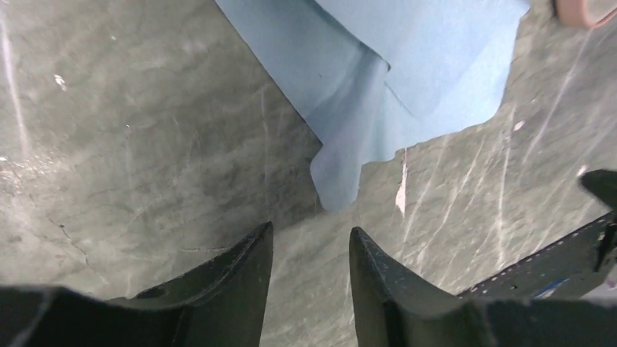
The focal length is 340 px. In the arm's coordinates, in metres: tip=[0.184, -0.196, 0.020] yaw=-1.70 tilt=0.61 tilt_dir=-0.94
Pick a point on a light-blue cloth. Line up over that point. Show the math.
Light-blue cloth: pixel (388, 68)
Where the gripper would land: (298, 215)
Error right in the image ~ 0.043 m
Error up in the image ~ 0.064 m
Image right, in the arm's axes = (cos(yaw), sin(yaw)) = (cos(-1.70), sin(-1.70)) = (-0.129, -0.992)
Image up, in the arm's axes = (-sin(yaw), cos(yaw)) = (0.992, -0.129)
Move = error right * image right + error up * image up = 0.043 * (-0.129, -0.992) + 0.064 * (0.992, -0.129) = (0.058, -0.051) m
Target = tip + move = (0.184, -0.196) + (0.058, -0.051) = (0.242, -0.247) m
Length of the move = sqrt(0.058**2 + (-0.051)**2) = 0.077 m
Lined up already (within 0.02 m)? 0.077 >= 0.02, so no
